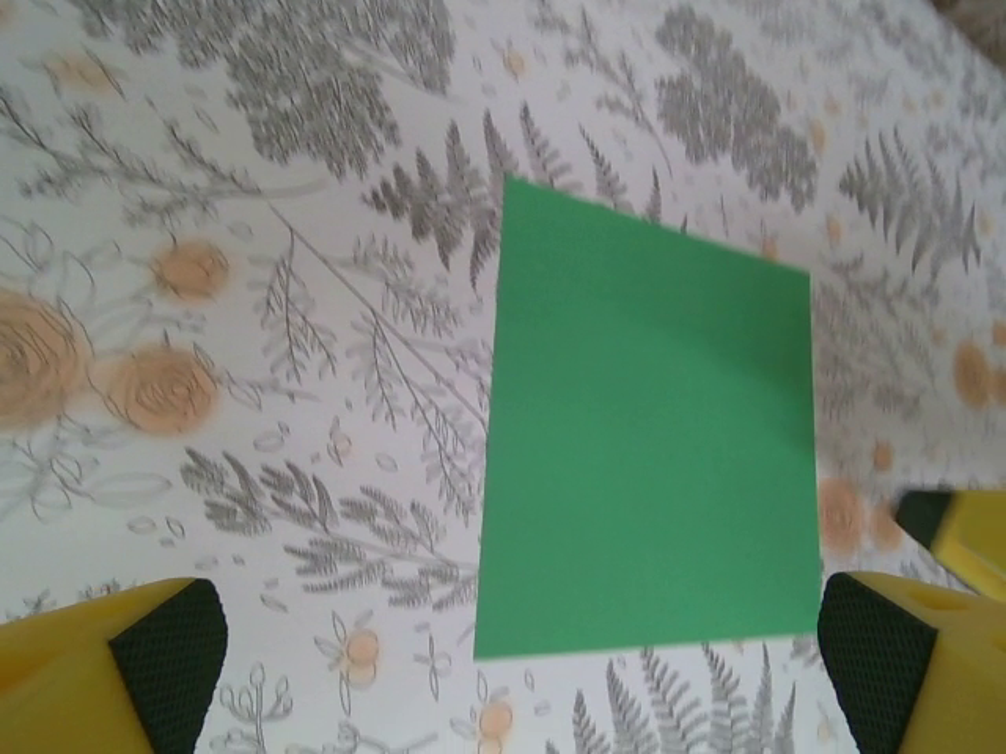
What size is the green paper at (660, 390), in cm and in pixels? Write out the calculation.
Actual size ≈ 18.8 cm
Endpoints: (645, 645), (671, 231)
Size in pixels = √((671 - 645)² + (645 - 231)²) = 415 px
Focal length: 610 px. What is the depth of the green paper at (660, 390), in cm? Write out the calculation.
Distance = focal length · actual size / size in pixels = 610 · 18.8 / 415 = 27.6 cm
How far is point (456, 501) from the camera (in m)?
0.23
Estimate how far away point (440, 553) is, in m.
0.22
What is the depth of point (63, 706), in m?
0.06
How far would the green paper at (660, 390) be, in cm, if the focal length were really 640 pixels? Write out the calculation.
Distance = focal length · actual size / size in pixels = 640 · 18.8 / 415 = 29.0 cm
